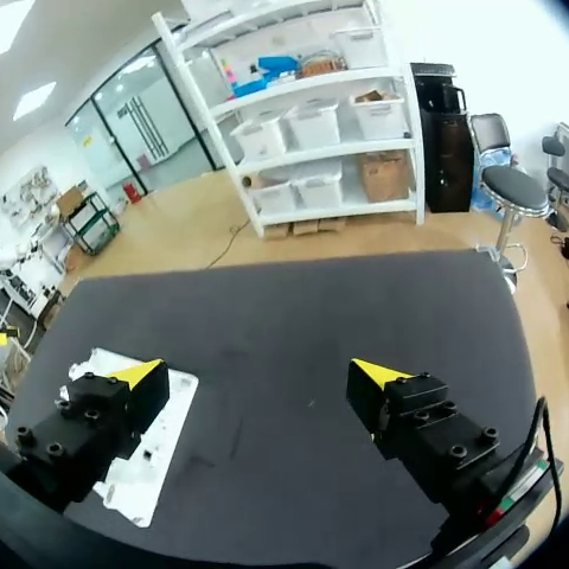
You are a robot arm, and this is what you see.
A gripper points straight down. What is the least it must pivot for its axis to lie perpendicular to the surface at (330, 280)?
Around 0°
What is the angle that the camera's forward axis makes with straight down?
Around 44°
